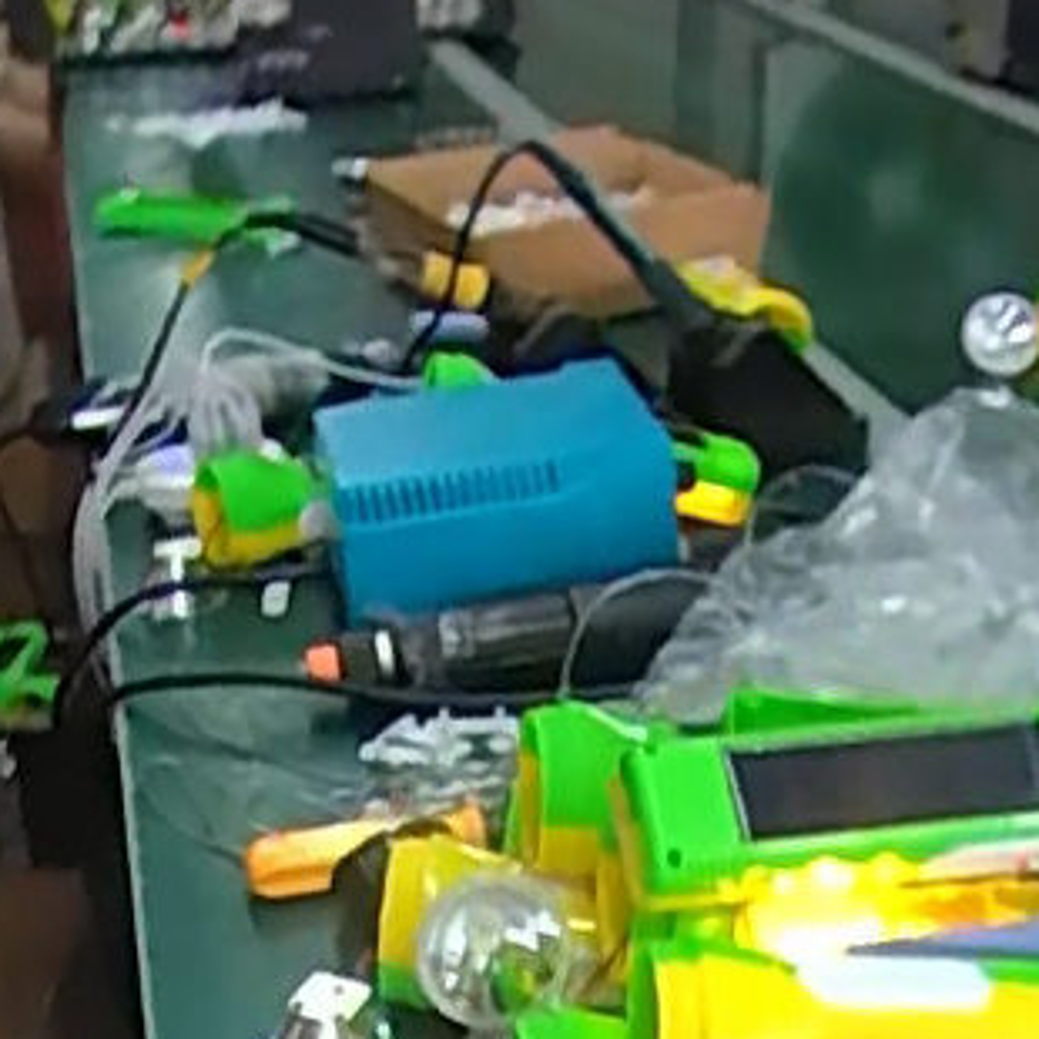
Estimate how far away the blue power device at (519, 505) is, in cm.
79.4
